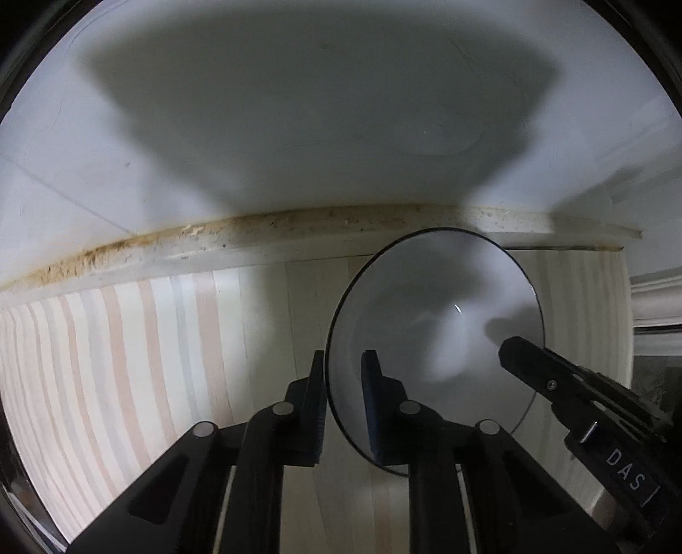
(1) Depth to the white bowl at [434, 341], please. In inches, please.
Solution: 6 in
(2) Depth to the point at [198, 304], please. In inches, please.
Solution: 6 in
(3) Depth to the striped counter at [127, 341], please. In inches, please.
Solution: 6 in
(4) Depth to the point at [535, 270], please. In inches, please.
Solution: 8 in
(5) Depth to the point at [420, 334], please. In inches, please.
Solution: 6 in
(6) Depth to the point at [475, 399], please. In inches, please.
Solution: 5 in
